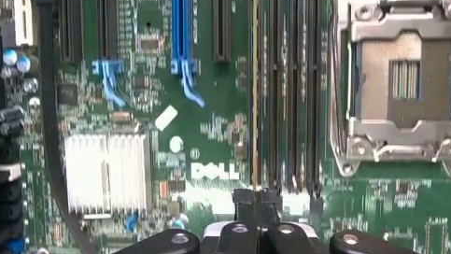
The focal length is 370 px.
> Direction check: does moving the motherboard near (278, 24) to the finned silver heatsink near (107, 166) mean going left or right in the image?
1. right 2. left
2
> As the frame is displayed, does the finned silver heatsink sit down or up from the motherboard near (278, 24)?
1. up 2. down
2
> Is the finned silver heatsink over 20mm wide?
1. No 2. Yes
2
